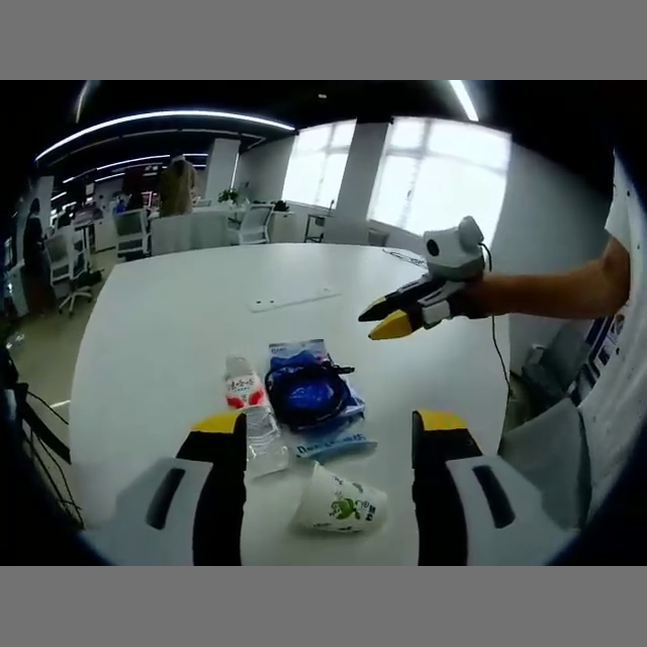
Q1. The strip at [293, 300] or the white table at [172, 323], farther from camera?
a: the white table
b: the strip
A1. b

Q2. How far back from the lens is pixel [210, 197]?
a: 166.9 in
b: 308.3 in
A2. a

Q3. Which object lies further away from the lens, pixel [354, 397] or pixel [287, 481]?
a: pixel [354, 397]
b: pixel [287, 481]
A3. a

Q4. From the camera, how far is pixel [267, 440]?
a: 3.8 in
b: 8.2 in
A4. b

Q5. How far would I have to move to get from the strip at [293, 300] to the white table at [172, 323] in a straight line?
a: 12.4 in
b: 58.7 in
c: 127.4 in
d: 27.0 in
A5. a

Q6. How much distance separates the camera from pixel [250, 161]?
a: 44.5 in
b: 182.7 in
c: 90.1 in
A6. b

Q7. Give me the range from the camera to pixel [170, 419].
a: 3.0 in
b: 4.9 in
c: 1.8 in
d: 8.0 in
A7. d

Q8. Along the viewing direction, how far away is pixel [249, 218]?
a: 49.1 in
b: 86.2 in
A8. b

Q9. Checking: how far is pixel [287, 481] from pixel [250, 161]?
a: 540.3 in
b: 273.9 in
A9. b

